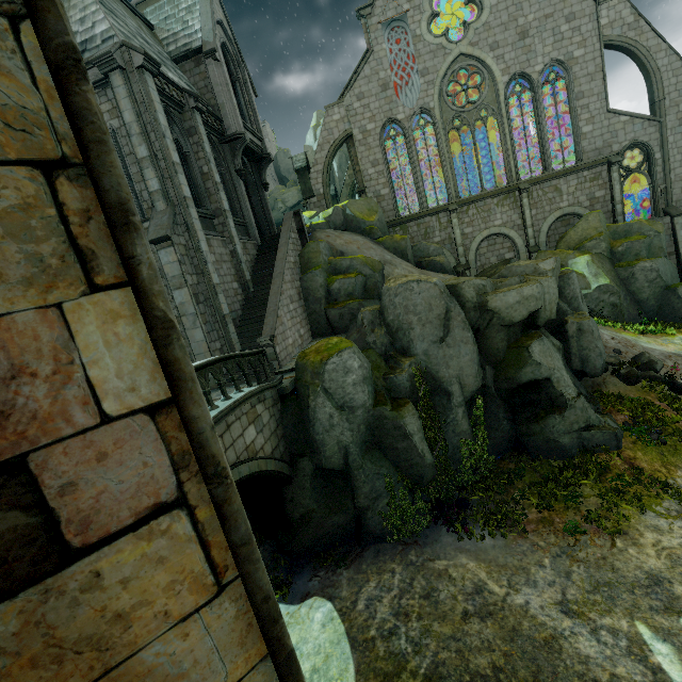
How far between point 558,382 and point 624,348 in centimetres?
727

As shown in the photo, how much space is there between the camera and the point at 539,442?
13031mm

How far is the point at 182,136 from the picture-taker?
15.4 m

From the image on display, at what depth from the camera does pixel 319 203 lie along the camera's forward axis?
27109mm

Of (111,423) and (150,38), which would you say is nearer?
(111,423)

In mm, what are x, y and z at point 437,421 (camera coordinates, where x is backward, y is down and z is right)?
(-12750, 3008, 3606)

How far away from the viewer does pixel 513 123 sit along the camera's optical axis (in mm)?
33812

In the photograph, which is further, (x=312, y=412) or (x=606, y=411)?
(x=606, y=411)

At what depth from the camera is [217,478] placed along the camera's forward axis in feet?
4.79

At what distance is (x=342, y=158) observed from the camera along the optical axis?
44094 mm

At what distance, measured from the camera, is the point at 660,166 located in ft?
75.6

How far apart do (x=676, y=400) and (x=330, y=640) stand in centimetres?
1570

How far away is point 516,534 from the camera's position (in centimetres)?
1064

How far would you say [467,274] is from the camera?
84.8 ft

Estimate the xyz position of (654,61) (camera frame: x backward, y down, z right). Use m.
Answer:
(-21.70, -17.80, 19.97)

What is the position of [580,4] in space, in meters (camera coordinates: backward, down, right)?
(-21.80, -21.49, 15.29)

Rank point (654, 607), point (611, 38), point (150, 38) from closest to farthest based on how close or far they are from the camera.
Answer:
point (654, 607)
point (150, 38)
point (611, 38)

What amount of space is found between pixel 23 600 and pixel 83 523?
27 centimetres

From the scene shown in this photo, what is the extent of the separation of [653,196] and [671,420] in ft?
64.2

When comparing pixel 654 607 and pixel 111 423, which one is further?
pixel 654 607

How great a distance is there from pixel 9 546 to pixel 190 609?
723mm

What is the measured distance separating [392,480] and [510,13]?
30.0 meters

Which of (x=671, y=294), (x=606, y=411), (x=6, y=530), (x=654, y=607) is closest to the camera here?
(x=6, y=530)
